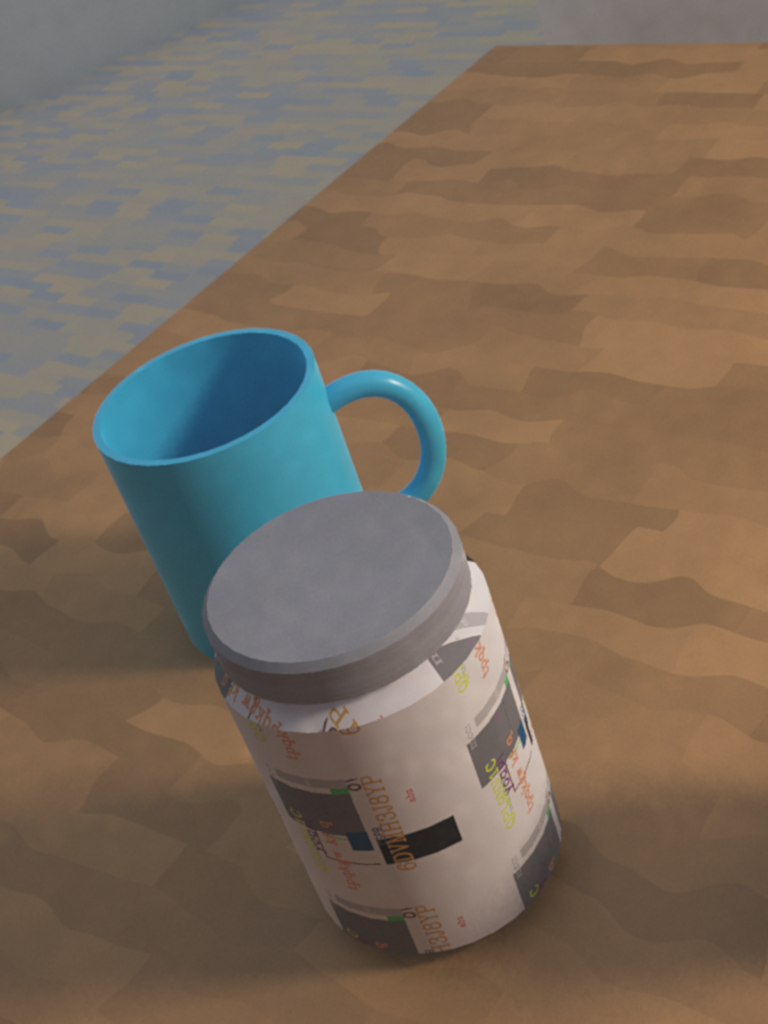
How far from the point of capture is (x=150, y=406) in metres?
0.576

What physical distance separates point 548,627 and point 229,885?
14.5 cm

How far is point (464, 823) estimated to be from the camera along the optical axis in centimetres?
40.8

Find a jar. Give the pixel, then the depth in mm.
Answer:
[385, 719], 379 mm

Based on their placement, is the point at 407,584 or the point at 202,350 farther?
the point at 202,350

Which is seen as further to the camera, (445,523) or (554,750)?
(554,750)

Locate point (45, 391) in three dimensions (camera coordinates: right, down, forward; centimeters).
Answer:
(-55.9, -19.9, 247.0)

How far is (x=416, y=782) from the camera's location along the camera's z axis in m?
0.393

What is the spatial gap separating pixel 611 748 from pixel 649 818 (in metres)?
0.033

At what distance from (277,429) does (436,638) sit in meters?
0.155

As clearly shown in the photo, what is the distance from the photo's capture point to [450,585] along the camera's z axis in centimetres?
38.3

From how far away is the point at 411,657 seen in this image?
37.7cm

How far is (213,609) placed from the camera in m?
0.400

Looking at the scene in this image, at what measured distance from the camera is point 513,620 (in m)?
0.546

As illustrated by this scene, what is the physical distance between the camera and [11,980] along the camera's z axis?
478 millimetres

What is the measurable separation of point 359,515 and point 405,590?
3.9 cm

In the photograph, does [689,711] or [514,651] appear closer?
[689,711]

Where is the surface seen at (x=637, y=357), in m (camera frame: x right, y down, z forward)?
(0.112, -0.068, 0.659)
